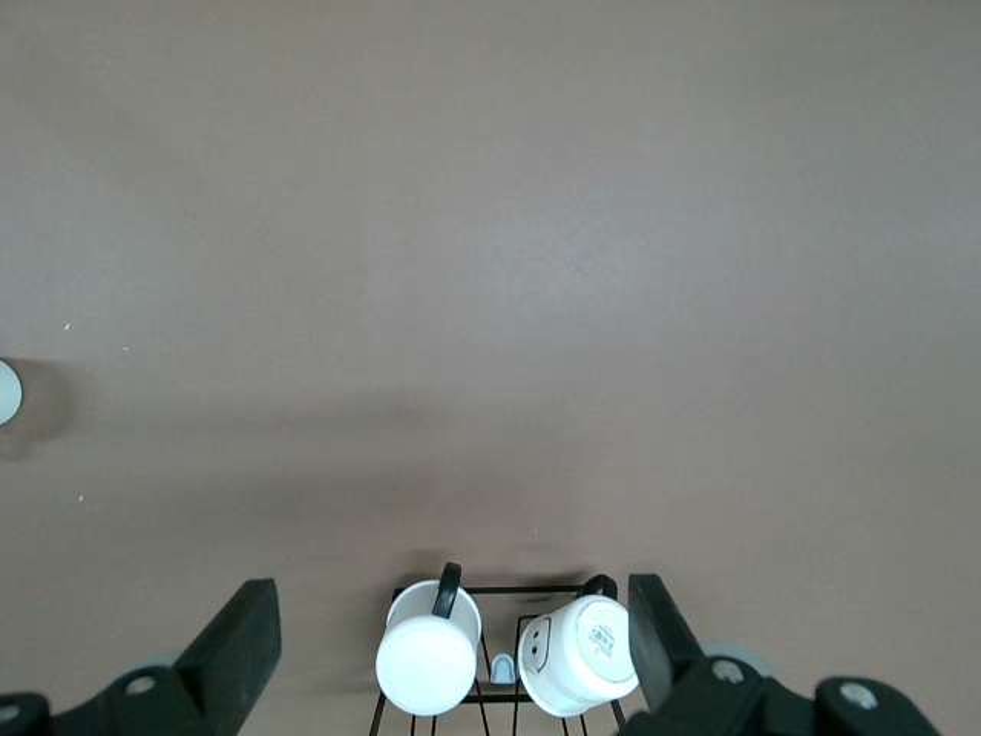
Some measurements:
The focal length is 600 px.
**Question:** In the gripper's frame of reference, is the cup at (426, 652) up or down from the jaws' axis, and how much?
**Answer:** down 21.3 centimeters

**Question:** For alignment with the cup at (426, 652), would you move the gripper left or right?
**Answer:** left

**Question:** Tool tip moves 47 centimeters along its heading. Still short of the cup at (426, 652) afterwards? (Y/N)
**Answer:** N

